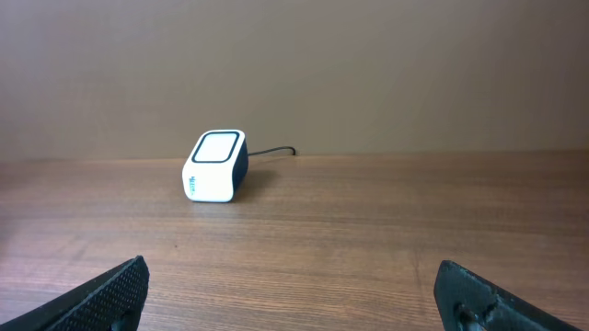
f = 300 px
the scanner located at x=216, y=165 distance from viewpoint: 487 millimetres.
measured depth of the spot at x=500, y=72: 512 millimetres.
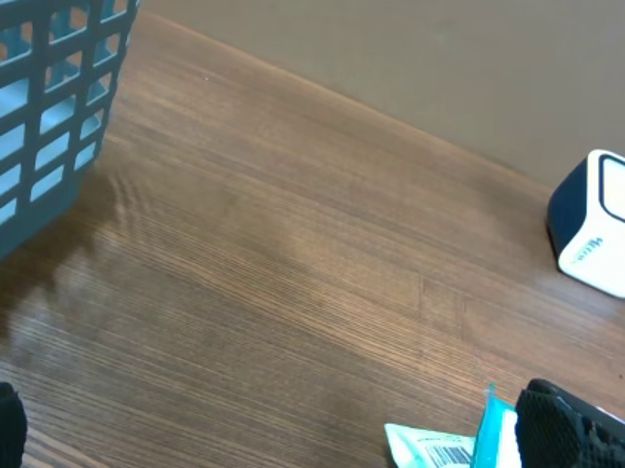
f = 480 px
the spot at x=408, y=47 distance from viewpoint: 561 millimetres.
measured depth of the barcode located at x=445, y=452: 250 millimetres.
